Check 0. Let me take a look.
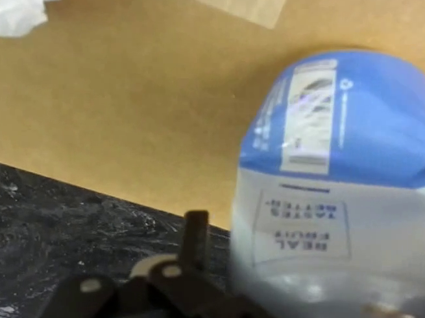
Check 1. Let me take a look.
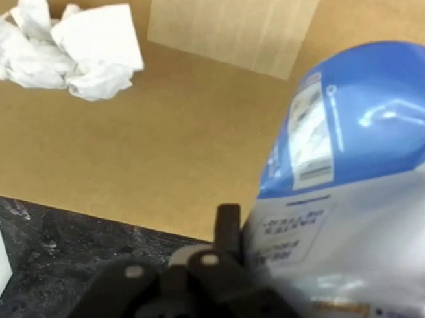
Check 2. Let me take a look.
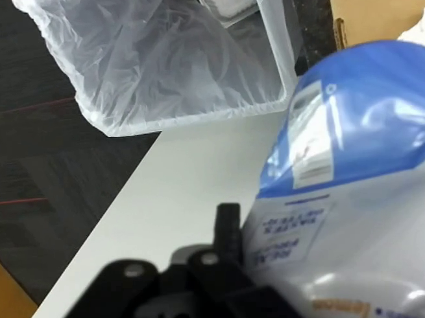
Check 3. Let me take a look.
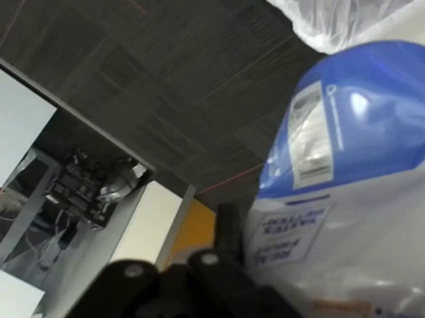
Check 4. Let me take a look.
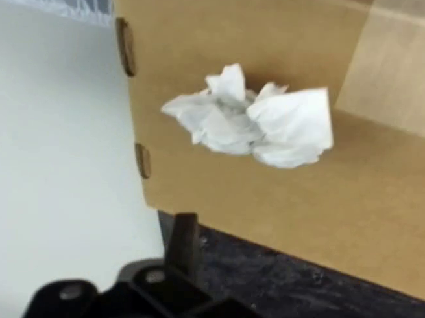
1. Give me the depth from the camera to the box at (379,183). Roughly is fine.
0.26 metres.
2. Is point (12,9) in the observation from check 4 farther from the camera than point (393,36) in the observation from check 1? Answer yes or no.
Yes.
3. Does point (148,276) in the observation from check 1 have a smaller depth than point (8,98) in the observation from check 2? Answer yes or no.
Yes.
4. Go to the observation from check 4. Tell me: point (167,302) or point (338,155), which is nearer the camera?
Point (167,302).
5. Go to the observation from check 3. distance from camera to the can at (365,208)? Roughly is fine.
0.13 metres.
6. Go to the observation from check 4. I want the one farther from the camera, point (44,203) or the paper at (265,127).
Point (44,203).
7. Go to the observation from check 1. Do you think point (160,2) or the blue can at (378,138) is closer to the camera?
The blue can at (378,138).
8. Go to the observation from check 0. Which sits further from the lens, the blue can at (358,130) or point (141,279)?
The blue can at (358,130).
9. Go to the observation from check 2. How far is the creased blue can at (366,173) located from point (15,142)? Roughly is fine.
2.18 metres.
